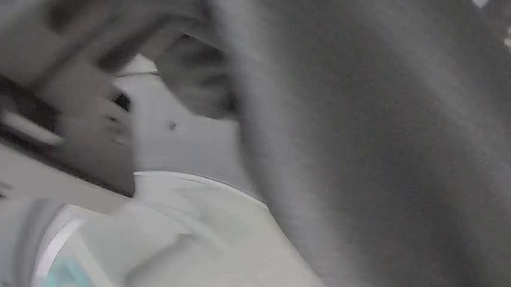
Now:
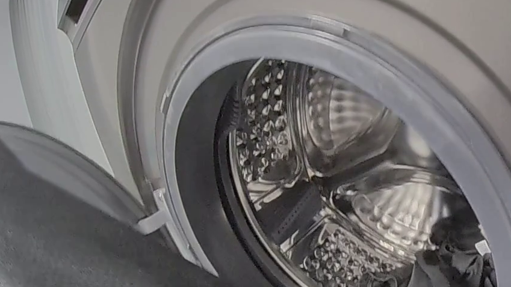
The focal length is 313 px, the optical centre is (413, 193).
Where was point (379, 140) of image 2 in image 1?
out of view
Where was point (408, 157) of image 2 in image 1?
out of view
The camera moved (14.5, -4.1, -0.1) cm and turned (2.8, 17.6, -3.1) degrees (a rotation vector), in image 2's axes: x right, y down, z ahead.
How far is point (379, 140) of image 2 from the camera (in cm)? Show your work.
Same point in image 1: out of view, so can't triangulate
Depth by eye ≈ 48.2 cm
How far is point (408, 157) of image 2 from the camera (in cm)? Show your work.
Same point in image 1: out of view, so can't triangulate
Depth by eye ≈ 47.8 cm
